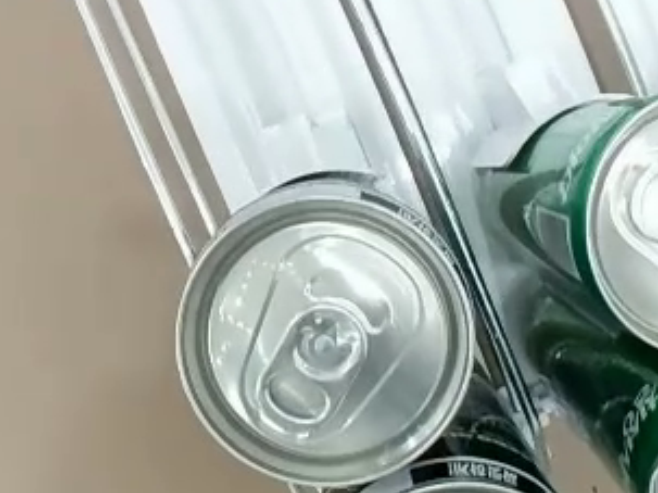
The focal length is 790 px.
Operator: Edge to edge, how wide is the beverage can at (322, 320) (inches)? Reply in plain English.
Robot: For the beverage can at (322, 320), the width is 2.1 in.
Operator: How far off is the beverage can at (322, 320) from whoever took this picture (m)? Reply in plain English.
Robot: The estimated depth of the beverage can at (322, 320) from the camera is 0.139 m.
